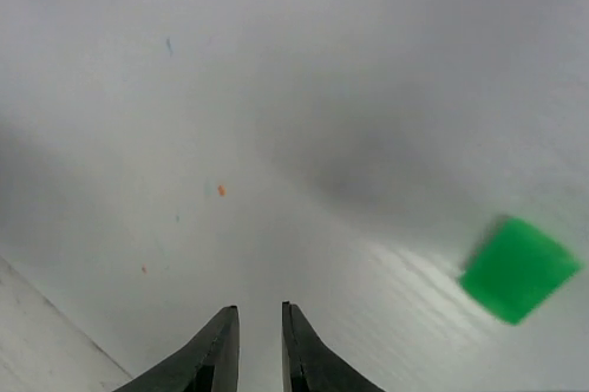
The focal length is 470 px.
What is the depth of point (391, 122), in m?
0.17
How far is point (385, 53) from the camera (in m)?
0.17
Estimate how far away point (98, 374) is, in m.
0.29
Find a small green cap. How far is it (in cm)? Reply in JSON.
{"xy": [522, 266], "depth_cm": 17.0}
